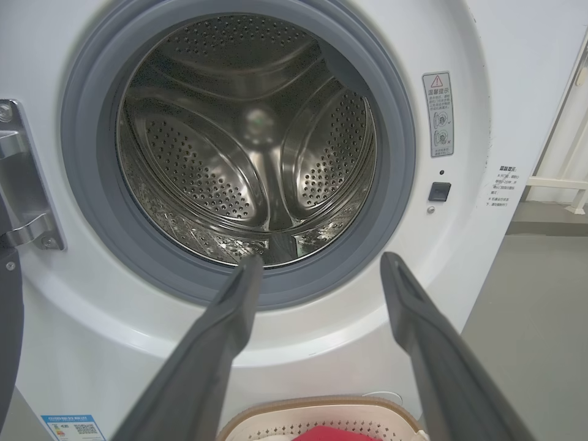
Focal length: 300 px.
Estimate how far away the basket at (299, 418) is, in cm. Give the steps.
Physical size ≈ 24.9 cm
Opposite edges: (233, 418), (414, 418)
Size in pixels = 414 - 233 = 181 px
Depth = focal length · physical size / size in pixels = 300 · 24.9 / 181 = 41.3 cm
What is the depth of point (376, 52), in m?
0.25
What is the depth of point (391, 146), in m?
0.29
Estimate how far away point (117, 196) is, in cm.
28.3
